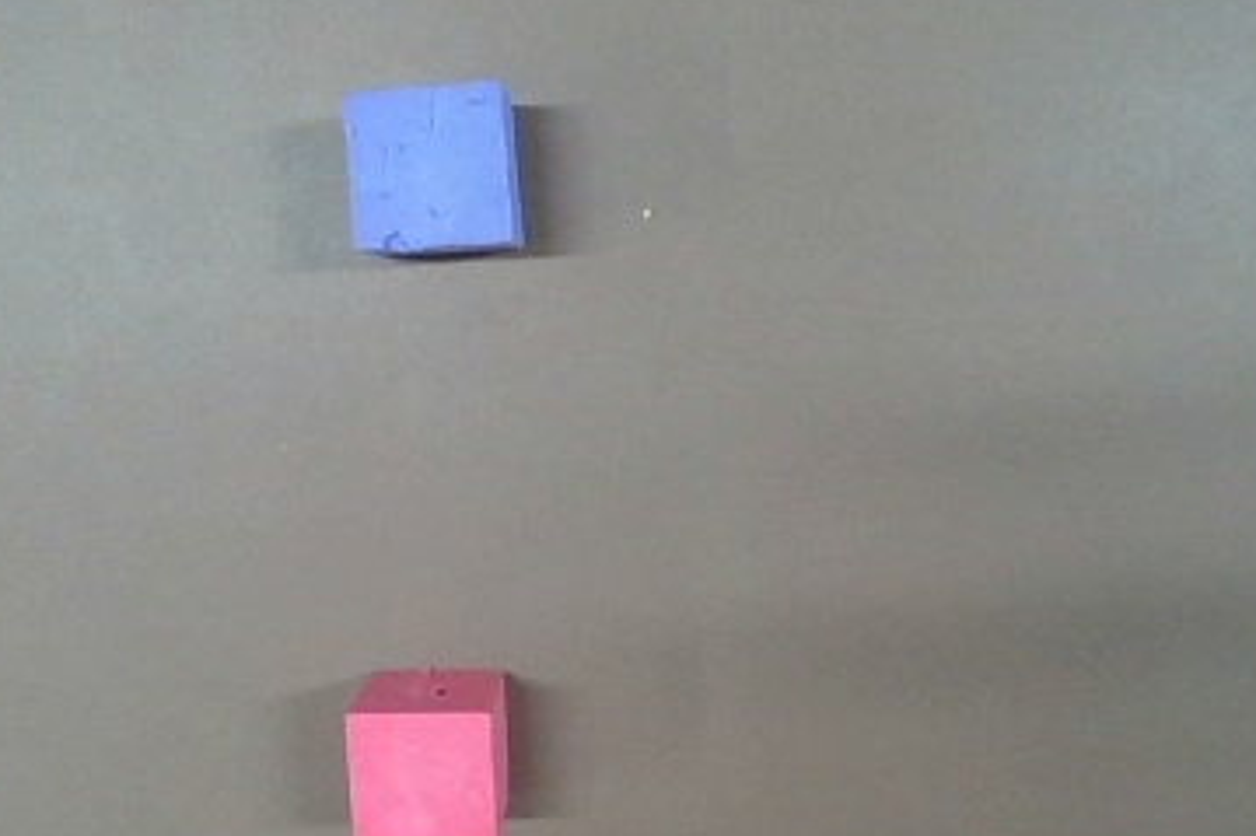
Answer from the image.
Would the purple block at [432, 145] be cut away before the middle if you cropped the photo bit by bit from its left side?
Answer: Yes
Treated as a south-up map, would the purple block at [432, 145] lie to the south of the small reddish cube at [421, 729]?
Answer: Yes
